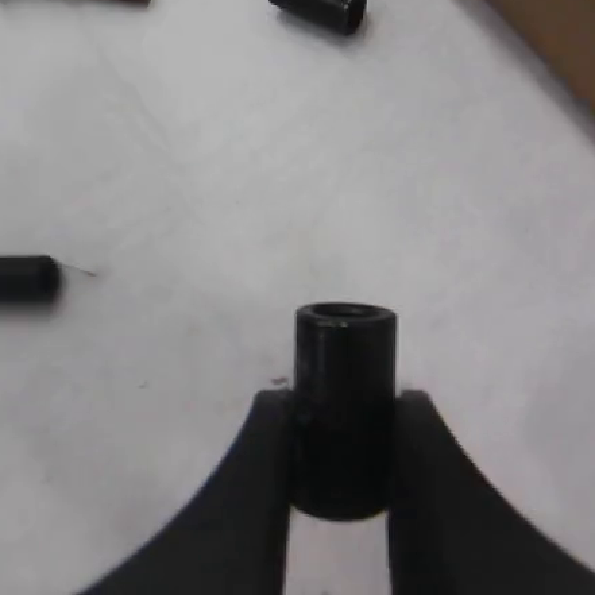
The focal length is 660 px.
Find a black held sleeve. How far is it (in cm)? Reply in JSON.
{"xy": [344, 354], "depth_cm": 10.6}
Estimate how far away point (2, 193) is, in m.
0.29
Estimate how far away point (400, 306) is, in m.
0.26
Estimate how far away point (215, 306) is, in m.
0.27
